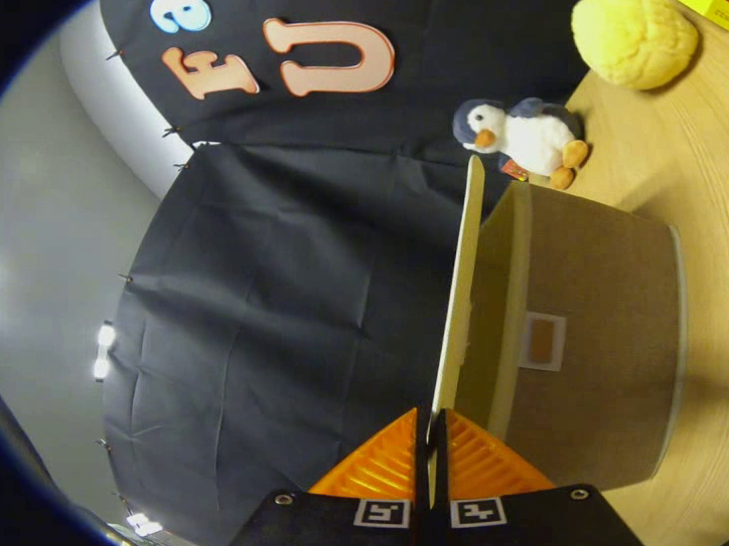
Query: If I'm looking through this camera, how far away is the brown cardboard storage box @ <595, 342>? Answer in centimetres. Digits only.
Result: 16.9
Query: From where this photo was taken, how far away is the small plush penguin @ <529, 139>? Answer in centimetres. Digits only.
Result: 40.9
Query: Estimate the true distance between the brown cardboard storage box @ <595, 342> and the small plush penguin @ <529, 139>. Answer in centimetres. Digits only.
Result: 38.3
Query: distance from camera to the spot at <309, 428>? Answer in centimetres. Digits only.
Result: 80.7
